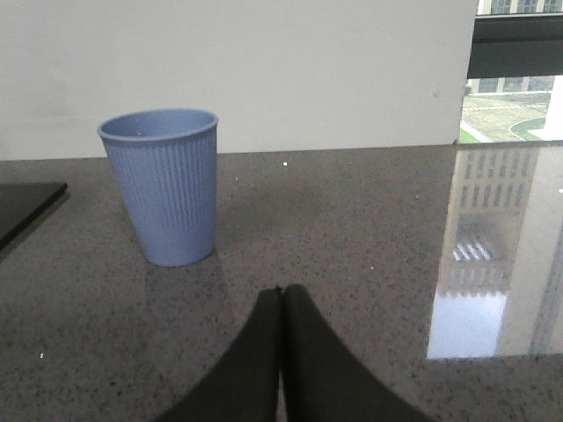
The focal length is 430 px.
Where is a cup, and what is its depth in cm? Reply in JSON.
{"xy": [161, 151], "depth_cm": 26.8}
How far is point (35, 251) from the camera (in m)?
0.355
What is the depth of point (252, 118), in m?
0.543
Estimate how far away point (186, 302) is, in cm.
28.6
